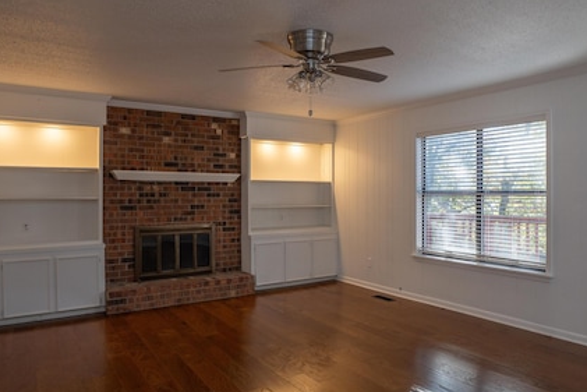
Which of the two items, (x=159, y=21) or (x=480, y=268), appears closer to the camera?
(x=159, y=21)

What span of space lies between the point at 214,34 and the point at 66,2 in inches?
35.0

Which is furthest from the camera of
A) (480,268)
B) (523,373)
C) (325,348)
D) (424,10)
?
(480,268)

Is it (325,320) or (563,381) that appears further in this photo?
(325,320)

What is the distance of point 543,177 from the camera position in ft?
13.7

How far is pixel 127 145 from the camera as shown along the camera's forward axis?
565 centimetres

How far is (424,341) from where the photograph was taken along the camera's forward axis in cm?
404

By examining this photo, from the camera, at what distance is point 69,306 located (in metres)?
5.10

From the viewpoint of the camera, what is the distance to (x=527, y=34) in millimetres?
3026

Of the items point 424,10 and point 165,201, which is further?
point 165,201

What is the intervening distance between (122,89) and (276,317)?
115 inches

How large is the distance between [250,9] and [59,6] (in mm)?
1104

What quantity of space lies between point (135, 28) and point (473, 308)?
418 centimetres

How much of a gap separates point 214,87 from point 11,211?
8.56ft

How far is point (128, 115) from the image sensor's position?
5641 mm

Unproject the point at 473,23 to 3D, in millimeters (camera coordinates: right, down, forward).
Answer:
(1173, -1125, 2841)

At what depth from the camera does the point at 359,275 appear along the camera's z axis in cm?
646

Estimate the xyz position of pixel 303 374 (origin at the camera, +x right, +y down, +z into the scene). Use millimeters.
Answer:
(81, 1311, 3380)

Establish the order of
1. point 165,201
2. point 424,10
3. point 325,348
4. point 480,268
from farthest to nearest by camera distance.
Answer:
point 165,201 > point 480,268 > point 325,348 > point 424,10

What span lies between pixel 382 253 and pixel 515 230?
1944 mm

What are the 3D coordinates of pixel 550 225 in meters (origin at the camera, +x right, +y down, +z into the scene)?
(2.41, 0.27, 4.09)

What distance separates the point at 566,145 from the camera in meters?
3.95

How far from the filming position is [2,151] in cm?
514
